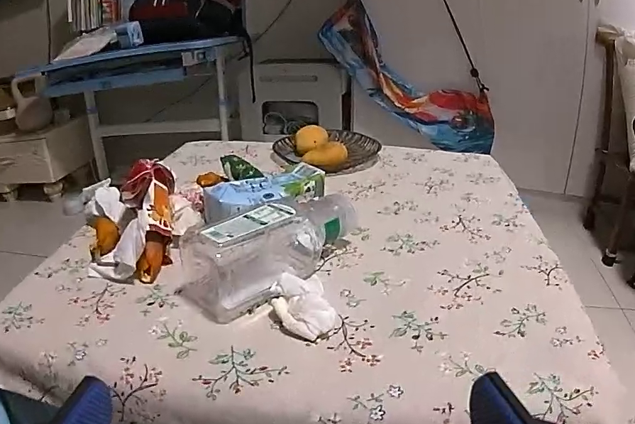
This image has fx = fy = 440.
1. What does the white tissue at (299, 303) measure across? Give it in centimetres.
In reality, the white tissue at (299, 303) is 3.6 centimetres wide.
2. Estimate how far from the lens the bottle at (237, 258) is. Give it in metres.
The estimated depth of the bottle at (237, 258) from the camera is 0.298 metres.
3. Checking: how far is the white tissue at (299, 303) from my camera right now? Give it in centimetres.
Along the camera's viewing axis, the white tissue at (299, 303) is 29.9 centimetres out.
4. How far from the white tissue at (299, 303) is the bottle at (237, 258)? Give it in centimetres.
The 3D distance between the bottle at (237, 258) and the white tissue at (299, 303) comes to 5.2 centimetres.
